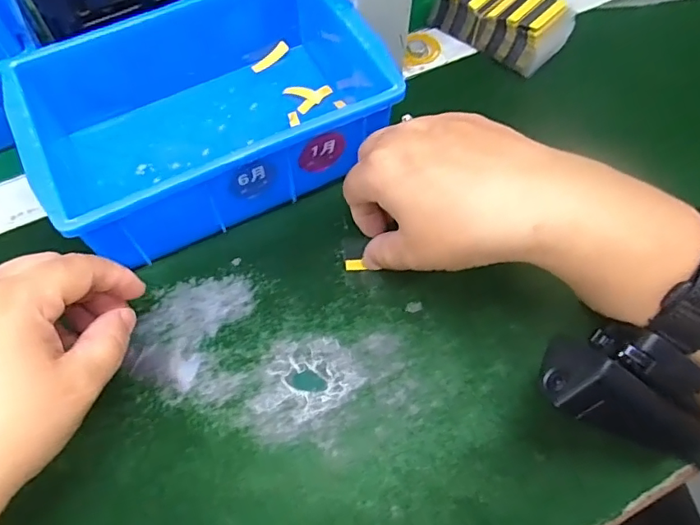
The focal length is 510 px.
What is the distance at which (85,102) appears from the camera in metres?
0.331

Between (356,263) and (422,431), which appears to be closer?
(422,431)

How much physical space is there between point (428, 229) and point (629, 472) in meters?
0.156

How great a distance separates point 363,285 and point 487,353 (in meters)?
0.077

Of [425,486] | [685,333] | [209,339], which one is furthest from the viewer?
[209,339]

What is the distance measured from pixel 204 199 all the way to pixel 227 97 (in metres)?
0.111

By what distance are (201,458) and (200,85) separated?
252mm

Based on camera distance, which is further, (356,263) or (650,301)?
(356,263)

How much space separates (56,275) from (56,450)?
69mm

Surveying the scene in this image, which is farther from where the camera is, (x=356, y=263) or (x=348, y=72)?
(x=348, y=72)

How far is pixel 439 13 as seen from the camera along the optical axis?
40.0 centimetres

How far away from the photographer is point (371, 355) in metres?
0.276

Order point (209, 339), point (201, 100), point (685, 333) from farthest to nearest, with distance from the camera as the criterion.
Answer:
point (201, 100)
point (209, 339)
point (685, 333)

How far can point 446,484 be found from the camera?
9.57 inches

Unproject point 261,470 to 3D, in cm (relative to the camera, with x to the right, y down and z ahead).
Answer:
(-4.3, 10.1, 24.5)

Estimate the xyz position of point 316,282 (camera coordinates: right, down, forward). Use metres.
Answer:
(-0.020, 0.012, 0.297)

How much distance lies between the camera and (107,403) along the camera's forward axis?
0.257 meters

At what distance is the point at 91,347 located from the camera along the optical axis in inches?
8.32

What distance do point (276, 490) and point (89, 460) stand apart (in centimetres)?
9.3

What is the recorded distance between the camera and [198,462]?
24.6cm

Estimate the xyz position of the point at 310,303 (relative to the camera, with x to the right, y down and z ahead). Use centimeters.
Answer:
(-2.3, 2.3, 29.1)

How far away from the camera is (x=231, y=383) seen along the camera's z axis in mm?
267

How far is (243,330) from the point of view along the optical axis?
0.282 m
